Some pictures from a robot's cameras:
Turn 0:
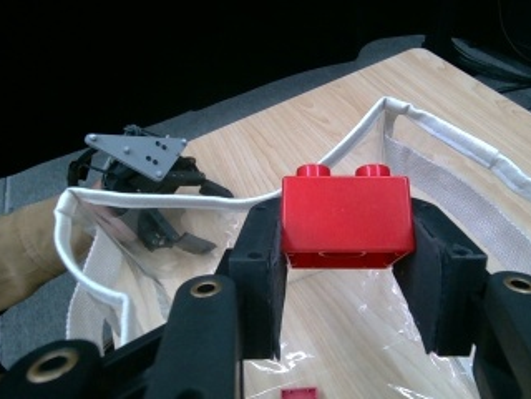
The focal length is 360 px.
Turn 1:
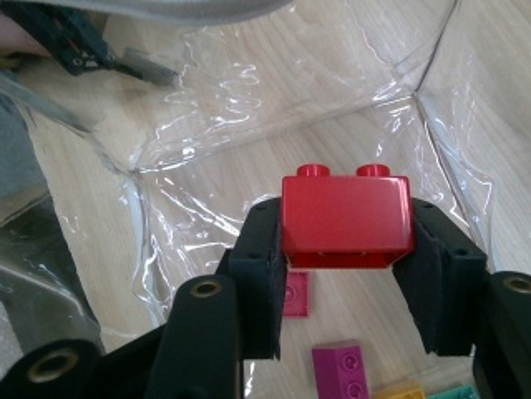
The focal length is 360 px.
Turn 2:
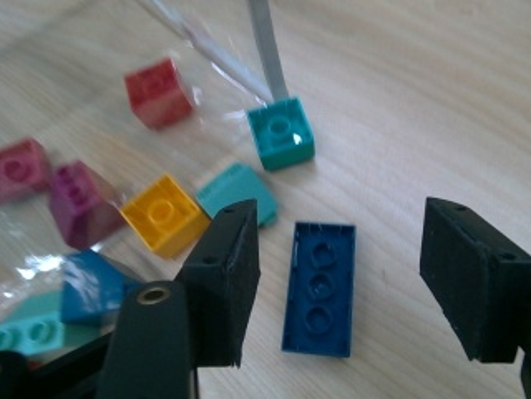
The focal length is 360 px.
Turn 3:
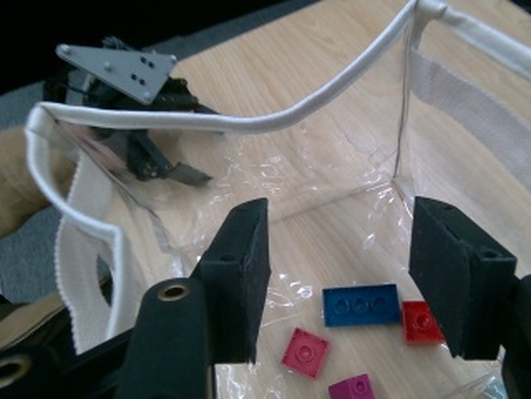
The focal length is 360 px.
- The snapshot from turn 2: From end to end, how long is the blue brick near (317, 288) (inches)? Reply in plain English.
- 2.4 in end to end.
